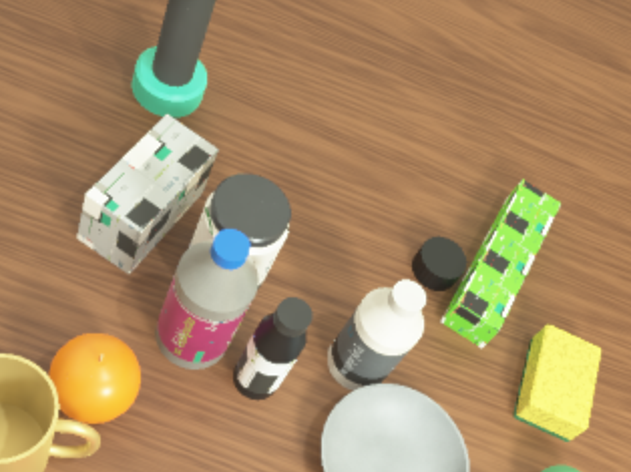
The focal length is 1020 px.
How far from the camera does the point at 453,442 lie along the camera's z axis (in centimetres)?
93.3

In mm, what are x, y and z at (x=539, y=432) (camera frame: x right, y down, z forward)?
(219, 193, 993)

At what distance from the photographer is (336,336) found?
3.224 ft

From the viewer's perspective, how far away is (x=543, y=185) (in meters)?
1.17

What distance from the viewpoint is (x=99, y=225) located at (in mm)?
919

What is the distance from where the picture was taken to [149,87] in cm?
103.1

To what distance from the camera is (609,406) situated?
1.03 m

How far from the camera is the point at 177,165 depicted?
93.9 cm

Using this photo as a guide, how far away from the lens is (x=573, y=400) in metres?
0.98

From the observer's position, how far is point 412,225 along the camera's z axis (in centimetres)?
108.2
